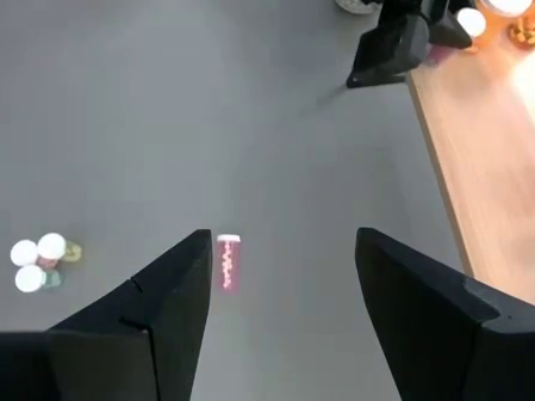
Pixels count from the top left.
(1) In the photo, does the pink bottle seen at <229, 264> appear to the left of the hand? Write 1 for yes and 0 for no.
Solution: 1
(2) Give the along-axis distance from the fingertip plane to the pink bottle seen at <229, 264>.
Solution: 298mm
